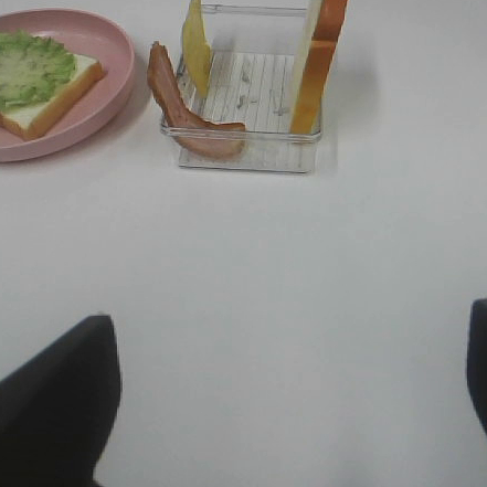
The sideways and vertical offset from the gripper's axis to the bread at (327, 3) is 39 mm right and 63 mm up.
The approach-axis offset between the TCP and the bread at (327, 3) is 346 mm.
